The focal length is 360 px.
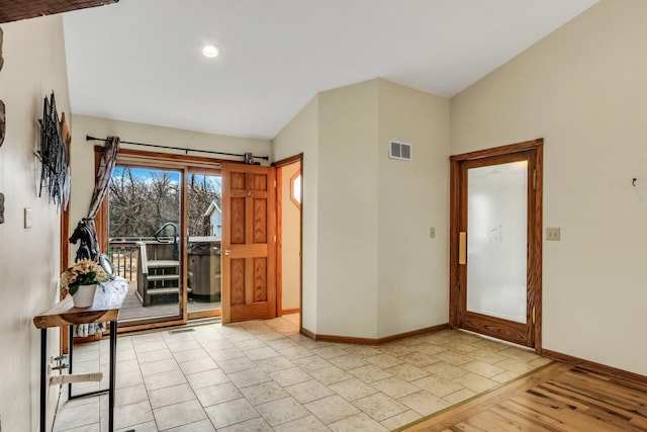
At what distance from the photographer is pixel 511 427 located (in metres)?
2.40

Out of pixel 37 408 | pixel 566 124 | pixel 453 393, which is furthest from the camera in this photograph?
pixel 566 124

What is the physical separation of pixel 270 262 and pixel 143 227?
175 centimetres

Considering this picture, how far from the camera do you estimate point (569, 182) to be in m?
3.51

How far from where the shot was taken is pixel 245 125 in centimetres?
477

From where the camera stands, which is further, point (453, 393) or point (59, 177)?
point (453, 393)

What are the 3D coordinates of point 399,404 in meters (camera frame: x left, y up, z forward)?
(-0.56, -1.39, 2.69)

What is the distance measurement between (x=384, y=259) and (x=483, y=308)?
4.56 ft

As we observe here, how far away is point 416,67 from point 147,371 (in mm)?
4004

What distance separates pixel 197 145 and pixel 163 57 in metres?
1.54

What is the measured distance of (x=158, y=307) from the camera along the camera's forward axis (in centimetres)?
521

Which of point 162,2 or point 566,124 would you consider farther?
point 566,124

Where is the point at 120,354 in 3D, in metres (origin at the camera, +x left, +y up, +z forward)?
(2.08, -1.42, 3.74)

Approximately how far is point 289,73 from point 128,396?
10.6 feet

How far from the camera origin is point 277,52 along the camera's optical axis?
342 cm

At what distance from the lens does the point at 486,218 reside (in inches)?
170

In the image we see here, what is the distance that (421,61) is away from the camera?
379cm

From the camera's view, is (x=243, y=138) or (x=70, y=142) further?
(x=243, y=138)

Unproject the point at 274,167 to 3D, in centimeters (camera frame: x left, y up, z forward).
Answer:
(69, 68, 514)

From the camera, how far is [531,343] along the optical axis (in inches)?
150

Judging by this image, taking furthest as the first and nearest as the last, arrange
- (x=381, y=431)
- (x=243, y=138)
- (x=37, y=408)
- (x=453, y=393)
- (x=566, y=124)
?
(x=243, y=138)
(x=566, y=124)
(x=453, y=393)
(x=381, y=431)
(x=37, y=408)

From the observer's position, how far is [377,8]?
2973mm

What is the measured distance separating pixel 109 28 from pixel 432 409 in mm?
3821
